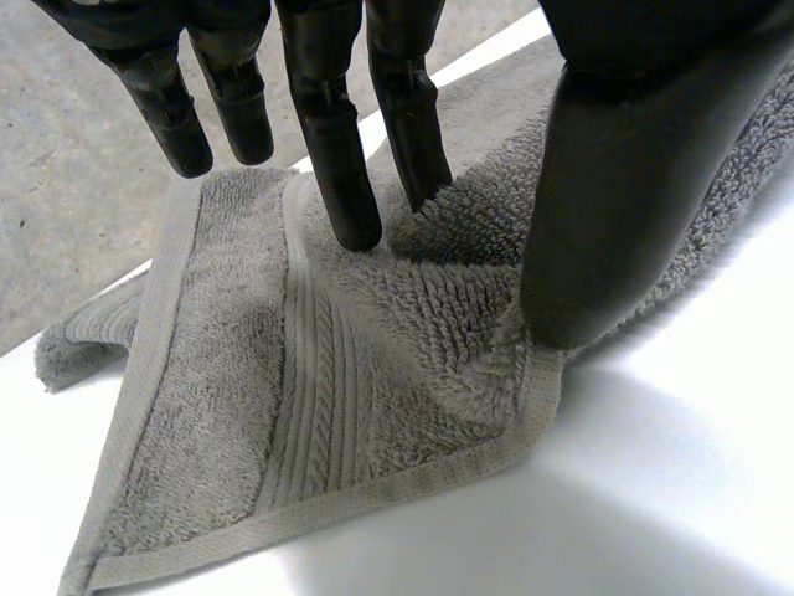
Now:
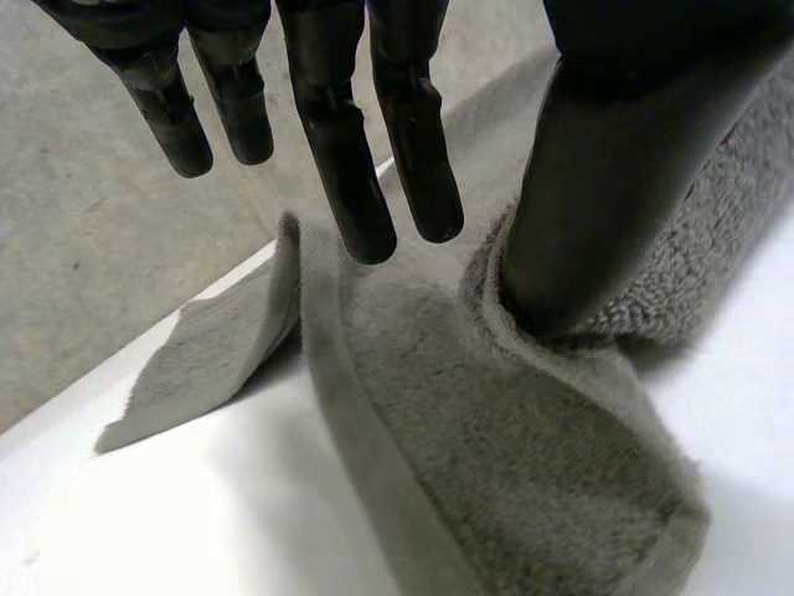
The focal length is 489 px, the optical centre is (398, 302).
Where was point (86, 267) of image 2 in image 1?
[33, 224]
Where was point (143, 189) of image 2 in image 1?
[93, 143]
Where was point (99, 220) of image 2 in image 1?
[46, 175]
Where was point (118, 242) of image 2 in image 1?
[67, 199]
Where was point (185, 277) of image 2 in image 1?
[141, 238]
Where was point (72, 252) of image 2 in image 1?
[17, 208]
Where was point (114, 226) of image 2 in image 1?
[63, 182]
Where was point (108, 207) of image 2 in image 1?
[55, 162]
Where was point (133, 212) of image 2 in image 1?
[83, 168]
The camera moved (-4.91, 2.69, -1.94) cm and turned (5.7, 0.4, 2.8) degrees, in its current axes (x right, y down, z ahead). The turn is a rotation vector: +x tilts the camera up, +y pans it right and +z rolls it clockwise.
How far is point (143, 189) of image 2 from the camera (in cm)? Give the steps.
In image 1: (93, 143)
Lens distortion: small
With the camera's turn undone = (93, 143) rotated by (-5.7, -0.4, -2.8) degrees = (90, 209)
Parallax in x = 90 - 143 = -53 px
Pixels from centre = 90 - 398 = -308 px
Depth = (focal length * move right - pixels from centre * move ahead) / parallax = (489 * (-4.91) - (-308) * (-1.94)) / (-53) = (-2400.99 - 597.52) / (-53) = -2998.51 / (-53) = 56.6 cm
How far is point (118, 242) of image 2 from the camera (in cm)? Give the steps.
In image 1: (67, 199)
Lens distortion: small
With the camera's turn undone = (67, 199) rotated by (-5.7, -0.4, -2.8) degrees = (63, 265)
Parallax in x = 63 - 118 = -55 px
Pixels from centre = 63 - 398 = -335 px
Depth = (focal length * move right - pixels from centre * move ahead) / parallax = (489 * (-4.91) - (-335) * (-1.94)) / (-55) = (-2400.99 - 649.9) / (-55) = -3050.89 / (-55) = 55.5 cm
